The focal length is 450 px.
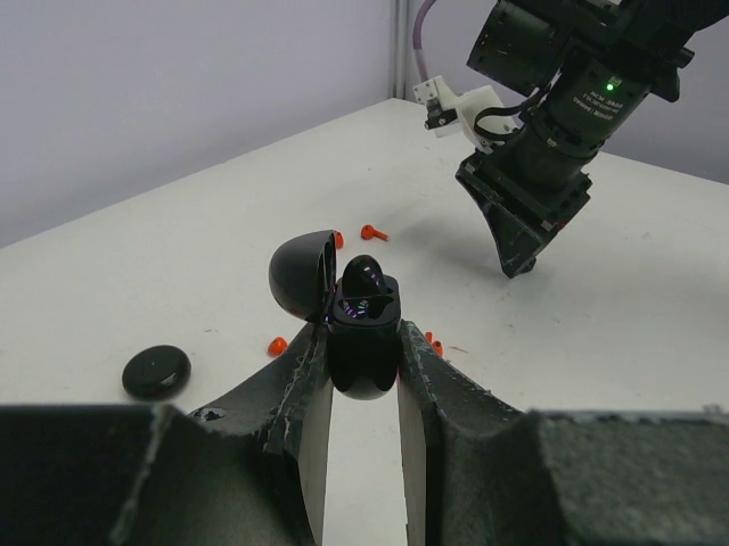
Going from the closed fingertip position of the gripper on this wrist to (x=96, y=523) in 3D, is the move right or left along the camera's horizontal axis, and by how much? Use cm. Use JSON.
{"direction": "left", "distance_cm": 1.8}

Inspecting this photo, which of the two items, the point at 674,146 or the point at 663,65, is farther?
the point at 674,146

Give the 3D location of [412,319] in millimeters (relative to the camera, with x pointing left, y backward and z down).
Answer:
(-43, -400, 37)

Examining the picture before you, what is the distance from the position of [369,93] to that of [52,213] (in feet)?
1.92

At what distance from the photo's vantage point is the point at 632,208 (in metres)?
0.55

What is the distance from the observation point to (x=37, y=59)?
0.47 m

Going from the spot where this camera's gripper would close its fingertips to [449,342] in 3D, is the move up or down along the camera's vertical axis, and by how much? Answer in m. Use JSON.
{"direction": "down", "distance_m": 0.037}

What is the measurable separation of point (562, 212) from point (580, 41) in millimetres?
129

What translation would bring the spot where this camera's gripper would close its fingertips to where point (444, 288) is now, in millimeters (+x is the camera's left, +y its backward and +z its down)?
(-77, -283, -8)

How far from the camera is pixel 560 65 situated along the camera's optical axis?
0.990ft

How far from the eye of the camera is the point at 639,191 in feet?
1.90

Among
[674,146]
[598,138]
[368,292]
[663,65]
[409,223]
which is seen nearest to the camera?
[368,292]

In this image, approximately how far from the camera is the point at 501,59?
1.021 feet

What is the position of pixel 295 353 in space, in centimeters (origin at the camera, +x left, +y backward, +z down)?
(1.7, -11.2, 1.9)

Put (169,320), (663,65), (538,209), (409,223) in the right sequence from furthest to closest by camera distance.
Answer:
(409,223)
(169,320)
(538,209)
(663,65)

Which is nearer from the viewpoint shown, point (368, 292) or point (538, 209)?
point (368, 292)

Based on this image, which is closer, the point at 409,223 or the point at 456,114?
the point at 456,114

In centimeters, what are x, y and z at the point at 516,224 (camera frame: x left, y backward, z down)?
(-13.5, -39.8, -4.7)

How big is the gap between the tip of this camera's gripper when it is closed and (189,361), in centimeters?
25.3

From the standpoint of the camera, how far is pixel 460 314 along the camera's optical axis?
1.324ft

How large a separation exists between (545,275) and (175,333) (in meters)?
0.35

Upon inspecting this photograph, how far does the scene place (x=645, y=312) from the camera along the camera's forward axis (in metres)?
0.41

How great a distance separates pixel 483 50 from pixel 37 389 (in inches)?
16.57

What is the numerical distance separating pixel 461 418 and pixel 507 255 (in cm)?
37.8

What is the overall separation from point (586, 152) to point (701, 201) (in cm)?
34.5

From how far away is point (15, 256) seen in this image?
47.8 centimetres

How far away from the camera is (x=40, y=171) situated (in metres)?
0.51
